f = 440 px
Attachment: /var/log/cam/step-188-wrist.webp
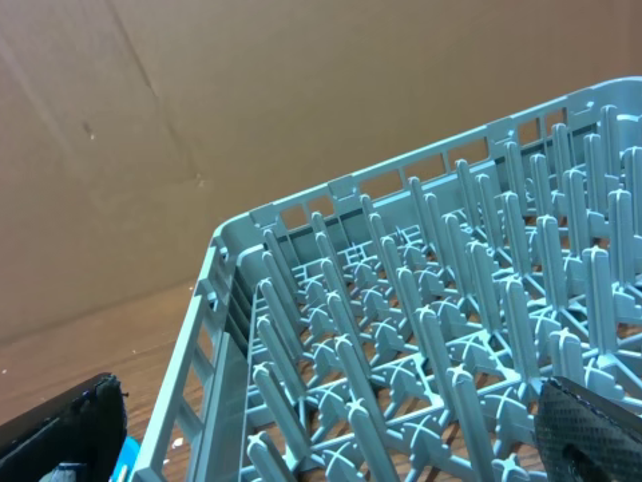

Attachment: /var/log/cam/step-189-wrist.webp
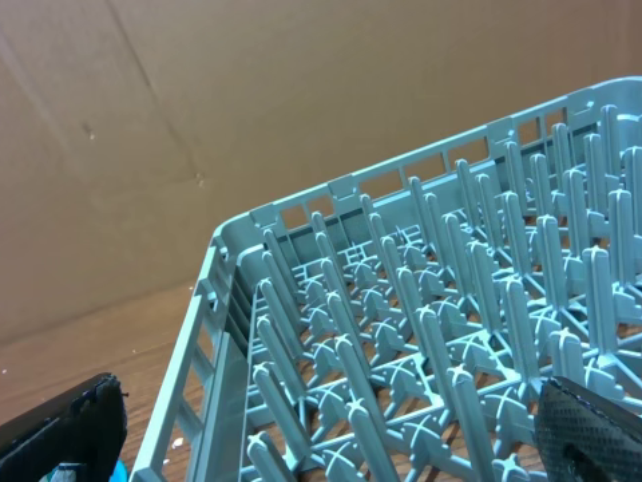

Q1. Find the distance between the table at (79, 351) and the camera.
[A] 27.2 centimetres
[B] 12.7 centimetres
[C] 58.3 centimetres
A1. [C]

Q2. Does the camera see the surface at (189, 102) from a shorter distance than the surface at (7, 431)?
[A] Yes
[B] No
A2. [B]

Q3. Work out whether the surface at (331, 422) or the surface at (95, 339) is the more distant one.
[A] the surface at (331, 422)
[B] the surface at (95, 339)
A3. [B]

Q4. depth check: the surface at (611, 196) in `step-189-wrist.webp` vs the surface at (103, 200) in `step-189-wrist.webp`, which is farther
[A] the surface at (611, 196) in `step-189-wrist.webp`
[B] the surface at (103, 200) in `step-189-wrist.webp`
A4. [B]

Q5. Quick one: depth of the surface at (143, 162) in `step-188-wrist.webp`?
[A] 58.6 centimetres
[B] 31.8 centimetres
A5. [A]

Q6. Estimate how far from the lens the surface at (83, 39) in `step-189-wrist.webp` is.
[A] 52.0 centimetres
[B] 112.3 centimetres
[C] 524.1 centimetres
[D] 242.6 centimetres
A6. [A]

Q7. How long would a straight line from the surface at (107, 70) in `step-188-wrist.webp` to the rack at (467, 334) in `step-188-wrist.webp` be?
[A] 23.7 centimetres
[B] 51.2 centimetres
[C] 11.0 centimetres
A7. [B]

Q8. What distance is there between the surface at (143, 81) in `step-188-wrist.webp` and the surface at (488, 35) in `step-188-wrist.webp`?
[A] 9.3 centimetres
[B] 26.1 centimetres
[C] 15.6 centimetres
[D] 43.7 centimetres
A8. [D]

